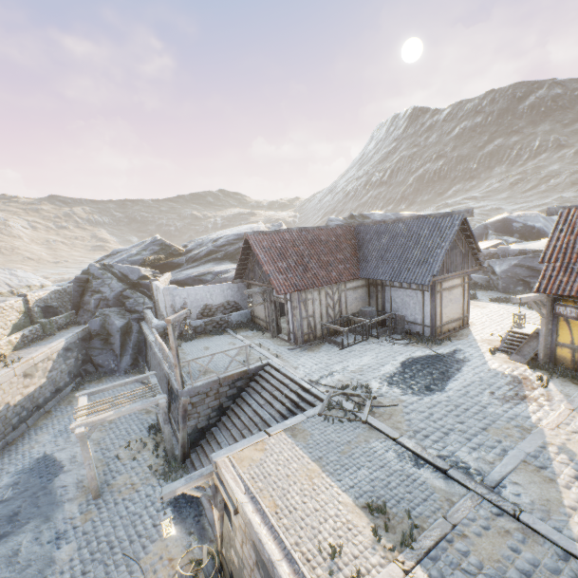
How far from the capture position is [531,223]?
29.7m

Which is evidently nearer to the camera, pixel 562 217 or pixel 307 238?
pixel 562 217

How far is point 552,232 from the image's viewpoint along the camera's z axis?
11.5 m

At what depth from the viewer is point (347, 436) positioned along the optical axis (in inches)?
342

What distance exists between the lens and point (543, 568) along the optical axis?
16.4 ft

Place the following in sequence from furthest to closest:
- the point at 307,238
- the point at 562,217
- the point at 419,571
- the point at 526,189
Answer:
the point at 526,189 → the point at 307,238 → the point at 562,217 → the point at 419,571

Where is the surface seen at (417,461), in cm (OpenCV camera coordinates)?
(319, 431, 752)

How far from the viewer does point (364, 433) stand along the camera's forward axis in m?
8.73

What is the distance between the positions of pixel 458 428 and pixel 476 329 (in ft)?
29.5

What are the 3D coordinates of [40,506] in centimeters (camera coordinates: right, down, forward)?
(-925, 809, 1124)

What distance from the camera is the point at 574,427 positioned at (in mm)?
8150

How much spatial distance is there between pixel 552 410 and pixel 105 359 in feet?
83.6

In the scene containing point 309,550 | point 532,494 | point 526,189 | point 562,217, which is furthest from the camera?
point 526,189

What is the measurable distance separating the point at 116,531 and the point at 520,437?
12669 mm

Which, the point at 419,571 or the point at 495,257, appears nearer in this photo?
the point at 419,571

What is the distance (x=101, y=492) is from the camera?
11507 mm

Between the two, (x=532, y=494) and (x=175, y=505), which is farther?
(x=175, y=505)

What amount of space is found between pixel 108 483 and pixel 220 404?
5.12 meters

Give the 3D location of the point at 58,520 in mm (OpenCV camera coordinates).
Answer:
(-8067, 8111, 10568)

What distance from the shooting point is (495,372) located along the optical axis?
11358 mm

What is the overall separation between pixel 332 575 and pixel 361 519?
122 cm

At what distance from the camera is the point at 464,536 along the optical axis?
5.62 metres

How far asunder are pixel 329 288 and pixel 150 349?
13.2 metres
